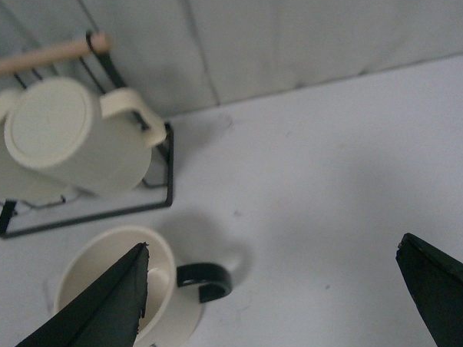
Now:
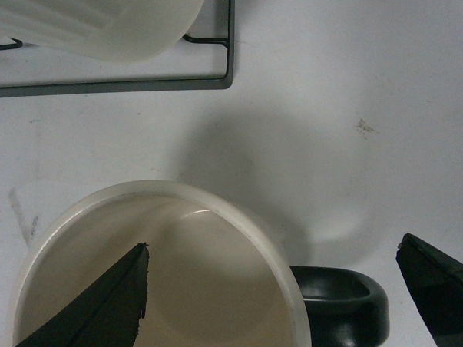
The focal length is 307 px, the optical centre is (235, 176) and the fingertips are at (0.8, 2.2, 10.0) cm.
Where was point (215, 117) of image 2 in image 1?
[163, 222]
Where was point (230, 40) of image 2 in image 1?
[169, 183]
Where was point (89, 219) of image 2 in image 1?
[100, 246]
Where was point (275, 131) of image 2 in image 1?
[193, 224]
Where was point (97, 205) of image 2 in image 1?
[105, 236]
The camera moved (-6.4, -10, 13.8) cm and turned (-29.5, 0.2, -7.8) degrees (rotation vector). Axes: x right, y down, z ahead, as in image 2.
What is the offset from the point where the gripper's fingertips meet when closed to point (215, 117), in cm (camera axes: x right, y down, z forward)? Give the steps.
Same point in image 1: (163, 222)
Lens distortion: small
Without the rotation = (163, 222) rotated by (29.5, -0.2, 7.8) degrees = (162, 47)
Disparity in y = 47 − 117 = -70 px
Pixels from centre = 47 − 176 = -129 px
Depth = (focal length × move down − pixels from centre × move ahead) / disparity = (307 × (-10) − (-129) × 13.8) / (-70) = (-3070 − (-1780.2)) / (-70) = -1289.8 / (-70) = 18.4 cm
Right of the camera = (x − centre x) × depth / focal length = (215 − 235) × 18.4 / 307 = -1.2 cm
Down from the camera = (y − centre y) × depth / focal length = (117 − 176) × 18.4 / 307 = -3.5 cm
Offset = (right, down, depth) − fingertips = (-1.2, -3.5, 18.4) − (0.8, 2.2, 10.0) = (-2.0, -5.7, 8.4) cm
Between the fingers? no
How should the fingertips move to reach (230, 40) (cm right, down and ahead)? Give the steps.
Same point in image 1: (169, 183)
Lens distortion: small
Without the rotation = (169, 183) rotated by (29.5, -0.2, 7.8) degrees = (170, 1)
Disparity in x = 170 − 230 = -60 px
Pixels from centre = 170 − 235 = -65 px
Depth = (focal length × move right − pixels from centre × move ahead) / disparity = (307 × (-6.4) − (-65) × 13.8) / (-60) = (-1964.8 − (-897)) / (-60) = -1067.8 / (-60) = 17.8 cm
Right of the camera = (x − centre x) × depth / focal length = (230 − 235) × 17.8 / 307 = -0.3 cm
Down from the camera = (y − centre y) × depth / focal length = (40 − 176) × 17.8 / 307 = -7.9 cm
Offset = (right, down, depth) − fingertips = (-0.3, -7.9, 17.8) − (0.8, 2.2, 10.0) = (-1.1, -10.1, 7.8) cm
Between the fingers? no
